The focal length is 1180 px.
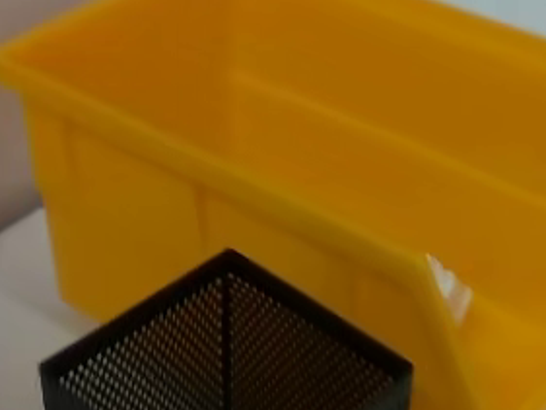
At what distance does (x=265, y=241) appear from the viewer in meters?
0.374

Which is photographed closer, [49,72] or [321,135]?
[49,72]

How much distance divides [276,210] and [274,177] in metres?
0.176

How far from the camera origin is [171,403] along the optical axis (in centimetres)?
35.8

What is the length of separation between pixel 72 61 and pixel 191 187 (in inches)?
3.54

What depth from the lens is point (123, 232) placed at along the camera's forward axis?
42.7 cm

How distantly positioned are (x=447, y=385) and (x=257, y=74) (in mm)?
211

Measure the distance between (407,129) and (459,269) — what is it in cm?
6.4

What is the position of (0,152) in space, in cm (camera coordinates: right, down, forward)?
(-12.1, -2.3, 52.8)

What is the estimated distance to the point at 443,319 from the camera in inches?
13.30

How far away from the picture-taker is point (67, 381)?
316 millimetres

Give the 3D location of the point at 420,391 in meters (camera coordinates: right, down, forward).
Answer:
(0.045, 0.057, 0.362)

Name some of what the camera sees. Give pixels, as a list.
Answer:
- trash can (356, 205)

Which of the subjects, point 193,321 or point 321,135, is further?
point 321,135

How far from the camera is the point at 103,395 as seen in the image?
33.2 centimetres

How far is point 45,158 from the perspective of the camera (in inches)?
17.06

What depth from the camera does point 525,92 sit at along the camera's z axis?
0.440 m

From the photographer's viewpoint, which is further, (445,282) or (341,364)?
(445,282)
